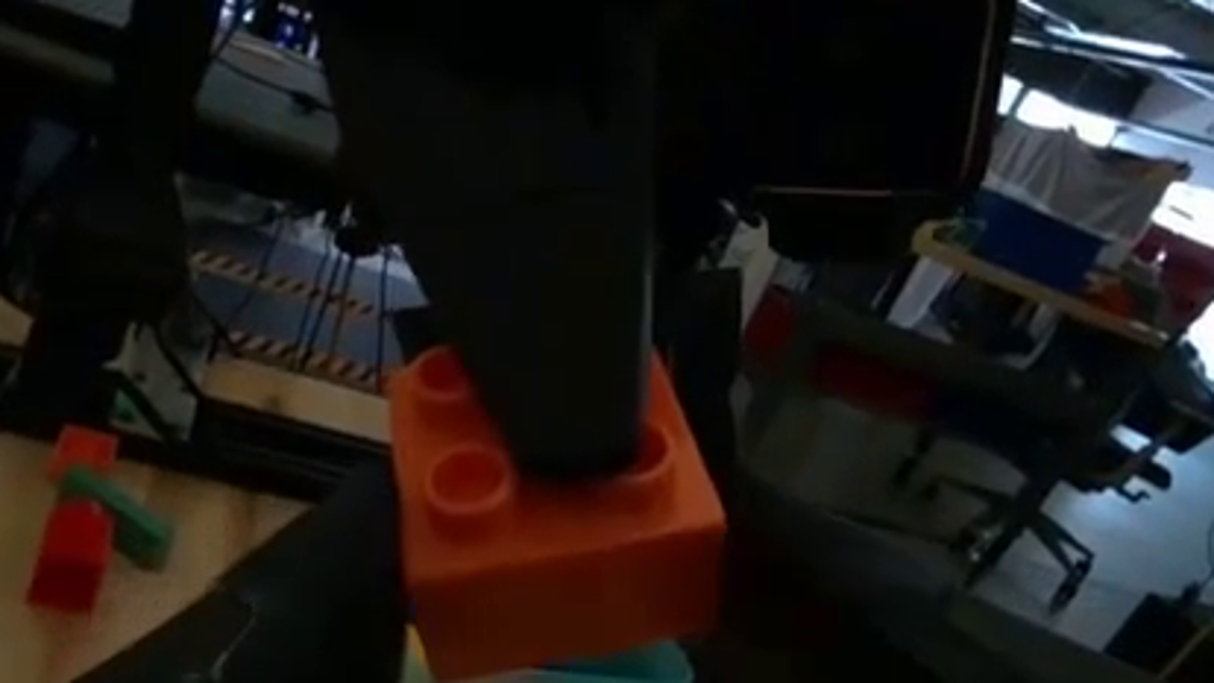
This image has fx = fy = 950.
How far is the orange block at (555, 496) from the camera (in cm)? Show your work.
Real size ≈ 3.0 cm
Edge pixels: (404, 521), (705, 472)
Apparent size = √((705 − 404)² + (521 − 472)²) = 305 px
Depth = focal length × real size / apparent size = 950 × 3.0 / 305 = 9.3 cm
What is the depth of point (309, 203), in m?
0.935
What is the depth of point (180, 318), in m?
0.721
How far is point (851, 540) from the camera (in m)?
0.084
